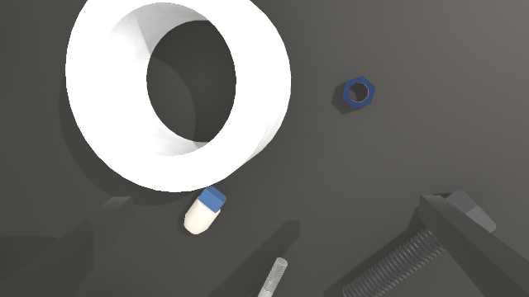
The arm's lateral step to align the jaws with the nut is 5.2cm to the right.
Using the gripper's own axes, the move from the fingertips to the roll of tape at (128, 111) is 8.5cm to the left, 2.2cm up and 8.1cm forward.
The axial distance from the jaws to the nut is 7.4cm.
For the fingertips to be even with the plug, the arm must advance 7.8cm.
To be level with the bolt at (412, 254), the gripper must still advance 5.2cm.
In the pointing direction, the distance still to close between the jaws and the bolt at (274, 278) is 7.1cm.
In this image, point (221, 274) sits on the gripper's left.
Depth-wise, along the approach, point (108, 158) lies in front of the fingers by 5.9cm.
